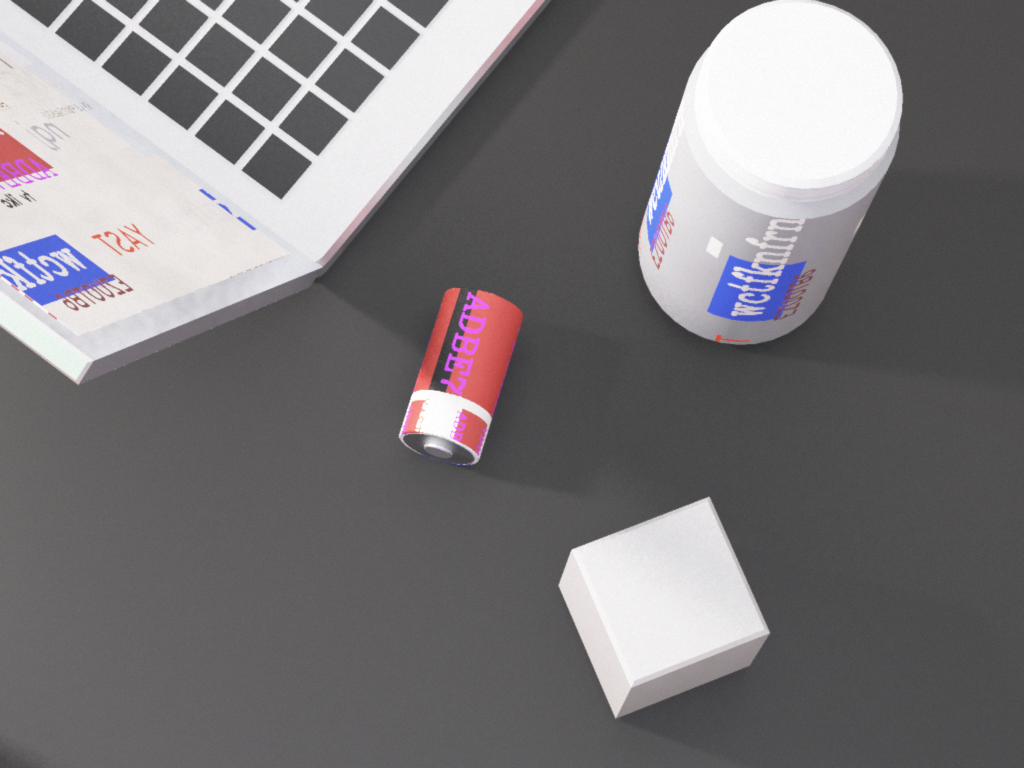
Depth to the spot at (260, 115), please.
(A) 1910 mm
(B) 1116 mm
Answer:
B
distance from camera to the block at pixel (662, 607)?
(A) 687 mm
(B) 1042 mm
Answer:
B
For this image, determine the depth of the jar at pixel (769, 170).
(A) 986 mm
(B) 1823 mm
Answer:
A
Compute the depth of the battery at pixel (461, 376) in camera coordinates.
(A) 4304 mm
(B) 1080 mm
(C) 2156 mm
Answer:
B
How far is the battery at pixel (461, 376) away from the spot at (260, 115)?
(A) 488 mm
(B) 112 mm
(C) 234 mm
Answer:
B
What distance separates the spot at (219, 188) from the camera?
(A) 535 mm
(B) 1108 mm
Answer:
B
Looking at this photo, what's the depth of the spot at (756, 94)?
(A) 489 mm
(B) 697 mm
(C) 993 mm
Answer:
C
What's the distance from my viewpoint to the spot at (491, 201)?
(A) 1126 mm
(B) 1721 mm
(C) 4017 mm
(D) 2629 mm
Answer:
A
